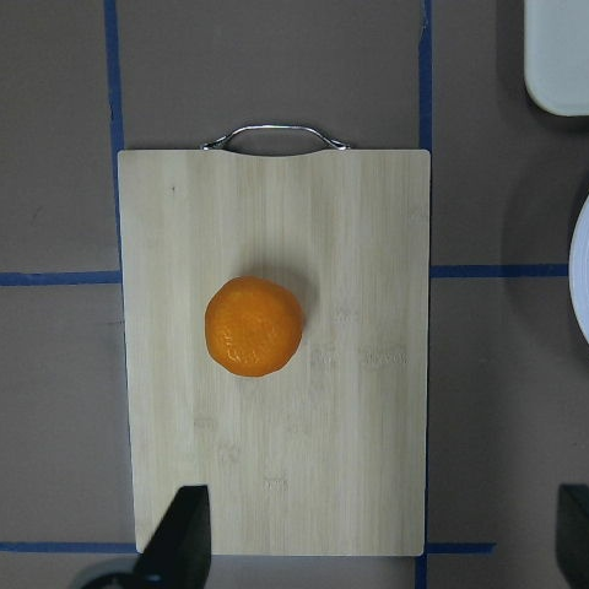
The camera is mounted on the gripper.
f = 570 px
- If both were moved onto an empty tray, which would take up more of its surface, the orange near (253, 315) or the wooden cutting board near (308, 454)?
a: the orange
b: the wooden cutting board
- b: the wooden cutting board
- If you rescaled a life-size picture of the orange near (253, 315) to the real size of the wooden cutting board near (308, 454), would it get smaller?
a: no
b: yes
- a: no
